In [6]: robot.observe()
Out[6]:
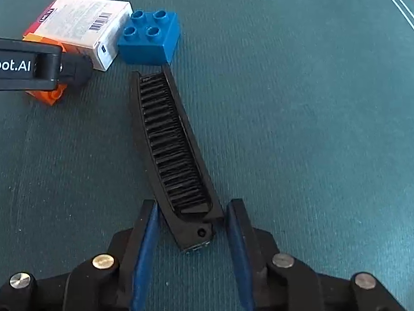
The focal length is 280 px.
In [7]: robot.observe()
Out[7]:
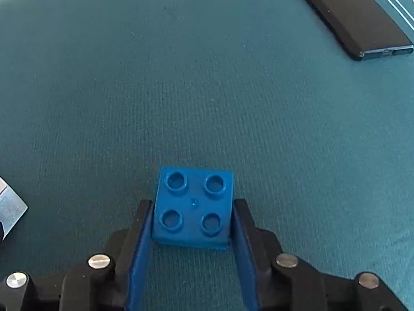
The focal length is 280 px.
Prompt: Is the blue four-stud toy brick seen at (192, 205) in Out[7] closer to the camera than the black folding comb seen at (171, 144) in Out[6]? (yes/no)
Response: Yes

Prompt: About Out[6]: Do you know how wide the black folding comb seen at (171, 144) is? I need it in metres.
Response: 0.028 m

